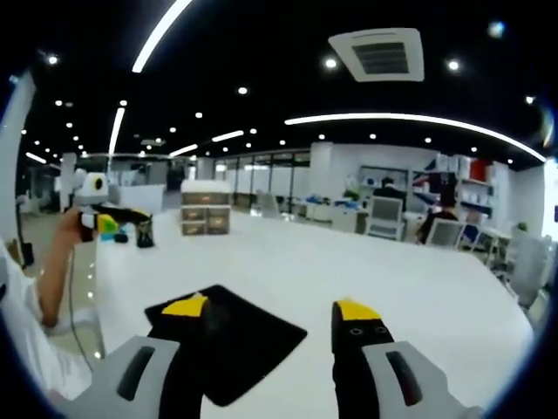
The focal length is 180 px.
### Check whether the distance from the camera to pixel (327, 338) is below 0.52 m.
Yes.

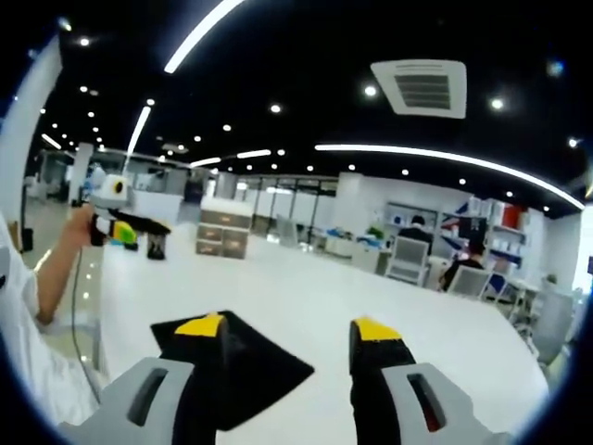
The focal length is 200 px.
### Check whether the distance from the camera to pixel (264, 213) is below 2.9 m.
No.

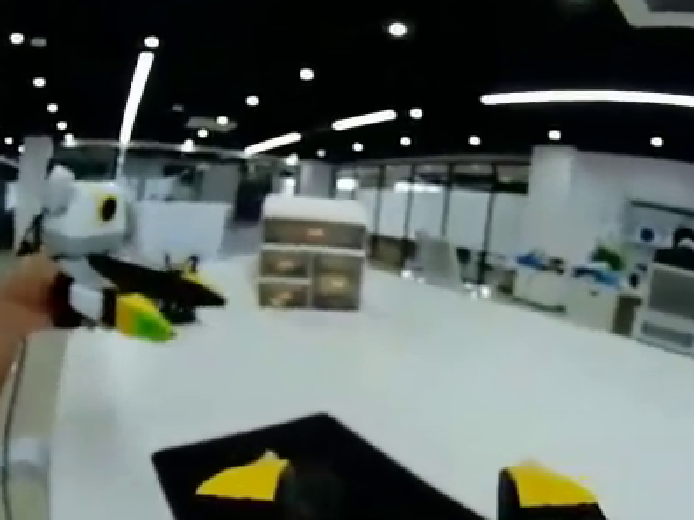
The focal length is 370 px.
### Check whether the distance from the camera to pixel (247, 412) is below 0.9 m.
Yes.

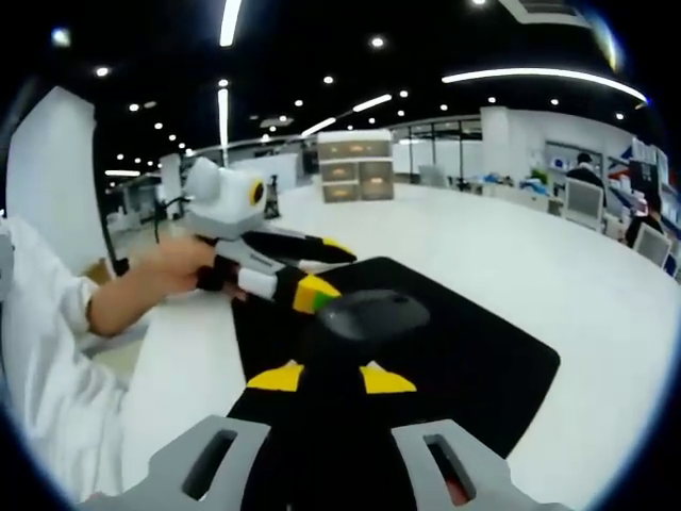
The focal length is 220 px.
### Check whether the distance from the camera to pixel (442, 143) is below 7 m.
Yes.

